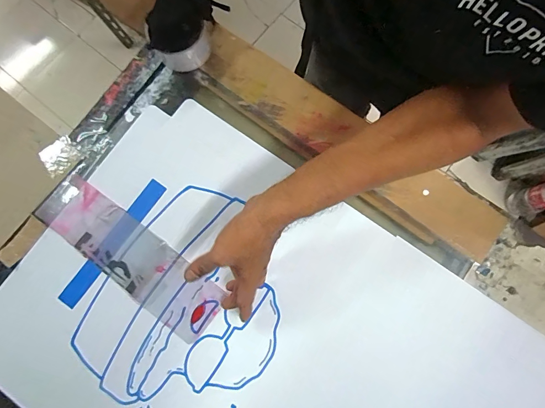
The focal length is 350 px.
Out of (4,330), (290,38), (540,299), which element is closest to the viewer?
(540,299)

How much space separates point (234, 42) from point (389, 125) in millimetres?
312

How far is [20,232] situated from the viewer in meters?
0.502

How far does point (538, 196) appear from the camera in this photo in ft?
3.448

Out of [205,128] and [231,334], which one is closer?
[231,334]

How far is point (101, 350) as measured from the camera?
0.472 metres

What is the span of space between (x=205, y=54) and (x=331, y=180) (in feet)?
0.989

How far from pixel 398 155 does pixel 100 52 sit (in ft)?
5.446

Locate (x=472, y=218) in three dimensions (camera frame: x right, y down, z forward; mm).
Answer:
(277, 19, 473)

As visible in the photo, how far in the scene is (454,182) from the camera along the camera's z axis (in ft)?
1.599

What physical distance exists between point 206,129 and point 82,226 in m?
0.219

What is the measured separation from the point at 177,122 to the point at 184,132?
0.019 metres

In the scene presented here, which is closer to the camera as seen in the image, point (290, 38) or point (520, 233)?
point (520, 233)

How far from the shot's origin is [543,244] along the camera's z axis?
460 millimetres

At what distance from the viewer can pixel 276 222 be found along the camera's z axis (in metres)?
0.356

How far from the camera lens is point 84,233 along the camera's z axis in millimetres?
501

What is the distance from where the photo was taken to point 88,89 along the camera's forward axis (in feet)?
5.233

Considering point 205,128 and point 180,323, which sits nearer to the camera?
point 180,323

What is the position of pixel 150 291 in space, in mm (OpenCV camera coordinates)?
(-163, 118, 484)

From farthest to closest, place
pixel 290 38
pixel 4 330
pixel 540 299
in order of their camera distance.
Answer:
pixel 290 38
pixel 4 330
pixel 540 299

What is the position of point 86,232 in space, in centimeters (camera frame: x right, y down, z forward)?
(-25.5, 4.0, 50.1)

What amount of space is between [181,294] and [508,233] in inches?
17.77

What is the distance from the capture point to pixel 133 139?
525mm
